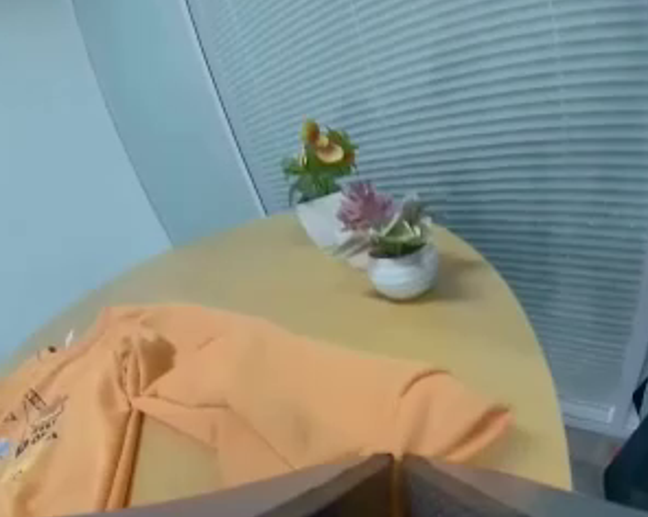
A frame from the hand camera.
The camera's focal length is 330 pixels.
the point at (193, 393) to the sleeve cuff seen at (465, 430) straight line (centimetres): 18.2
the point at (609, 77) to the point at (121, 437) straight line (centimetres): 74.0
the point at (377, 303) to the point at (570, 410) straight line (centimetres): 87.2
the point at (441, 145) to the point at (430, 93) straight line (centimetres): 10.8
